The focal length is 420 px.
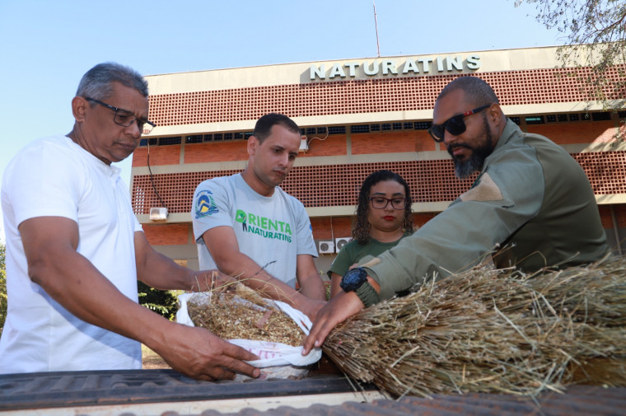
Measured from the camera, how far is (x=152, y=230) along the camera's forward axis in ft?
63.3

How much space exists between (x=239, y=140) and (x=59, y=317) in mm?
17983

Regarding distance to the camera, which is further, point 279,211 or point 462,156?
point 279,211

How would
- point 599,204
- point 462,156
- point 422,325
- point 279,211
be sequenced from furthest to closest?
point 599,204
point 279,211
point 462,156
point 422,325

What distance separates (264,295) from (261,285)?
0.08 m

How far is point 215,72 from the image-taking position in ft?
62.1

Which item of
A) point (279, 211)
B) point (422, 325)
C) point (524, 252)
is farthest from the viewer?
point (279, 211)

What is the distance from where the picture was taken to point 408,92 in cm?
1792

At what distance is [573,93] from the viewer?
17328mm

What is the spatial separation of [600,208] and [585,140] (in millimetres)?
2976

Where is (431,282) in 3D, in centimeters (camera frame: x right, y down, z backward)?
(45, 28, -161)

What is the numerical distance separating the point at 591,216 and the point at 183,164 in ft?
61.2

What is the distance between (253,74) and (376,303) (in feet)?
60.3

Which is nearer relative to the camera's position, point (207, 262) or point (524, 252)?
point (524, 252)

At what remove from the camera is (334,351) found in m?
1.57

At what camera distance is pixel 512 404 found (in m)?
1.02

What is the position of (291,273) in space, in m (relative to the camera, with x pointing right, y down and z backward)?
(-0.15, 0.47, -3.04)

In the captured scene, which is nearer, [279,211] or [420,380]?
[420,380]

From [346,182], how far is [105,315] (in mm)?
16828

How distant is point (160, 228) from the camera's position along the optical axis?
63.5 feet

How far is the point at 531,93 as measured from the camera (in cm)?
1742

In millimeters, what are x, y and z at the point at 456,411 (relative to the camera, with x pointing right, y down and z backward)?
(350, 495, -1031)

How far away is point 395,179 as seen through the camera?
12.8 feet
